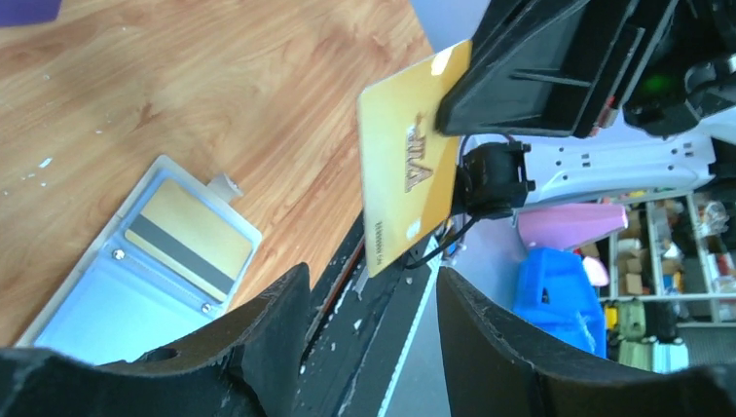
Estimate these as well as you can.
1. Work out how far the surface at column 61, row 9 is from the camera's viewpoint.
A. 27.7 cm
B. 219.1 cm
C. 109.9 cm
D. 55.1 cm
A.
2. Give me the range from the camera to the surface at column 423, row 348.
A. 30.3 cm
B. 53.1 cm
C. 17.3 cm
B.
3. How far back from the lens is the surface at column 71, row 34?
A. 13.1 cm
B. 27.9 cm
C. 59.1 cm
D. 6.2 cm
B.
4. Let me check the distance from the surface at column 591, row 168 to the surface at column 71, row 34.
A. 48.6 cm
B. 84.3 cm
A.
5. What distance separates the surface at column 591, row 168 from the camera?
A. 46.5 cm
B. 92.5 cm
A.
